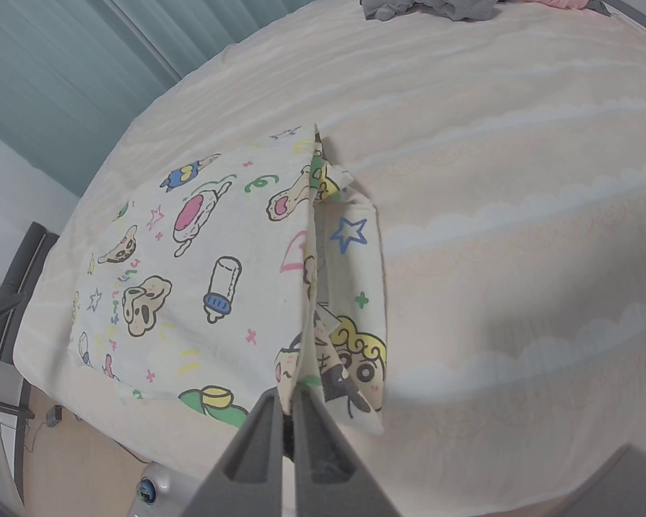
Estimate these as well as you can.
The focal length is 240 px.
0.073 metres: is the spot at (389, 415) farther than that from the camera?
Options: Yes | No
Yes

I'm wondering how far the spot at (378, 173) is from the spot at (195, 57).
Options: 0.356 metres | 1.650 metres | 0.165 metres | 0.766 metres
1.650 metres

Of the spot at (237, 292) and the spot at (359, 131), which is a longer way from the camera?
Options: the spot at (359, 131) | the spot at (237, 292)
the spot at (359, 131)

